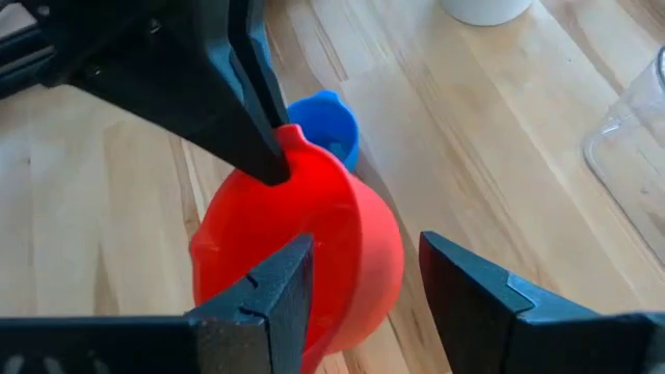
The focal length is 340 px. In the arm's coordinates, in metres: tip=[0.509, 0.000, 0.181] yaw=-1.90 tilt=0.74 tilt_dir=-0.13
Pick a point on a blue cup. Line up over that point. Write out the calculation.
Blue cup: pixel (319, 112)
Spot straight below the gripper: (371, 246)
Error right in the picture: about -0.055 m
Error up in the picture: about 0.150 m
Picture right, in the arm's axes = (cos(yaw), sin(yaw)) = (cos(-1.90), sin(-1.90)) = (-0.323, -0.946)
Picture up, in the arm's axes = (-sin(yaw), cos(yaw)) = (0.946, -0.323)
Move = error right * picture right + error up * picture up = -0.055 * (-0.323, -0.946) + 0.150 * (0.946, -0.323) = (0.160, 0.004) m
New position = tip + move = (0.509, 0.000) + (0.160, 0.004) = (0.669, 0.004) m
Distance to move = sqrt(0.160^2 + 0.004^2) = 0.160 m
Lined up to begin with (within 0.02 m)? 0.160 >= 0.02, so no
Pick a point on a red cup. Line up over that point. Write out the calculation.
Red cup: pixel (324, 204)
Spot straight below the gripper: (371, 246)
Error right in the picture: about -0.018 m
Error up in the picture: about 0.018 m
Picture right, in the arm's axes = (cos(yaw), sin(yaw)) = (cos(-1.90), sin(-1.90)) = (-0.323, -0.946)
Picture up, in the arm's axes = (-sin(yaw), cos(yaw)) = (0.946, -0.323)
Move = error right * picture right + error up * picture up = -0.018 * (-0.323, -0.946) + 0.018 * (0.946, -0.323) = (0.023, 0.011) m
New position = tip + move = (0.509, 0.000) + (0.023, 0.011) = (0.532, 0.011) m
Distance to move = sqrt(0.023^2 + 0.011^2) = 0.025 m
Lined up to begin with (within 0.02 m)? 0.025 >= 0.02, so no
